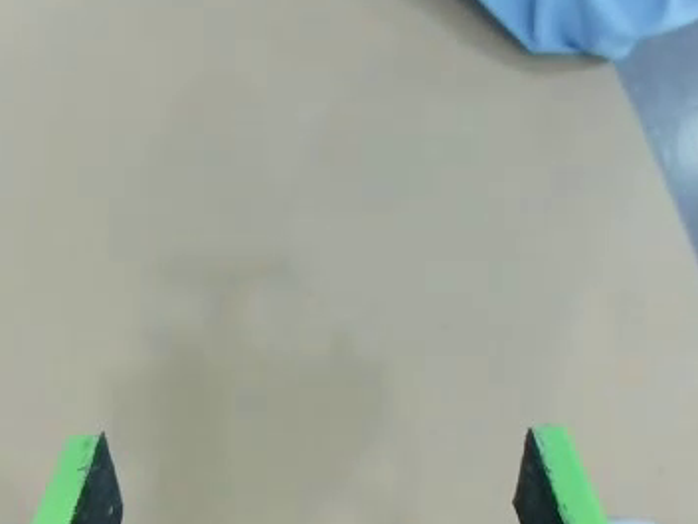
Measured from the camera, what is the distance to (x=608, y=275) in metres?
0.482

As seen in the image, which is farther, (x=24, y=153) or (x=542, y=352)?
(x=542, y=352)

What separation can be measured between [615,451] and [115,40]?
1.435ft

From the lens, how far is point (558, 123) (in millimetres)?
487

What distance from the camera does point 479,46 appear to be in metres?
0.481

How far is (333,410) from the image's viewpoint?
43.5 centimetres

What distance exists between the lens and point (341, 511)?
429 millimetres

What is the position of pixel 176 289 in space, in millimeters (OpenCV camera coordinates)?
(-103, 17, 424)

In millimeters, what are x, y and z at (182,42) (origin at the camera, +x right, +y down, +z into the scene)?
(-106, -141, 440)

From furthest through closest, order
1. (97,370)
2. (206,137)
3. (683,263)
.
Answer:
(683,263)
(206,137)
(97,370)

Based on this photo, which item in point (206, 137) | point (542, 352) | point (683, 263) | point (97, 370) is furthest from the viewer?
point (683, 263)

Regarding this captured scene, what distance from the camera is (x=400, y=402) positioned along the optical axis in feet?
1.456

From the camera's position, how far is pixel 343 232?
1.469 ft

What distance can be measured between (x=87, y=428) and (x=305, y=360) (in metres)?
0.139

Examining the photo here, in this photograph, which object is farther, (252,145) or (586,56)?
(586,56)

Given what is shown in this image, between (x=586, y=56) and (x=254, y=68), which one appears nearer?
(x=254, y=68)

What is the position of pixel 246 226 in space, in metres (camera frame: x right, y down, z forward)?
(-0.063, -0.022, 0.436)

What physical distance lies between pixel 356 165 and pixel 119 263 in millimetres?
160

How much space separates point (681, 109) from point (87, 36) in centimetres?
149.2

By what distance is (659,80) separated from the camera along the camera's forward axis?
1.551 metres

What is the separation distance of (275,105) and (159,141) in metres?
0.077

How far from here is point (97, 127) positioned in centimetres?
42.4

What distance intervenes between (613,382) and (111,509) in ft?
1.378
